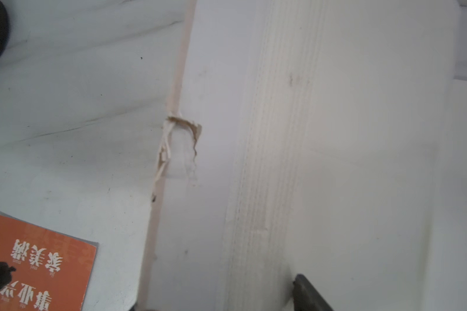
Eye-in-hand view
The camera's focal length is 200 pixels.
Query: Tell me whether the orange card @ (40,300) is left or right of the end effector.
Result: Left
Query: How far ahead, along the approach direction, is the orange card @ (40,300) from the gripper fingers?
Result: 2.9 inches
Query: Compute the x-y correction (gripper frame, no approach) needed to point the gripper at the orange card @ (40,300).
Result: 8.3 inches to the left, 5.0 inches down
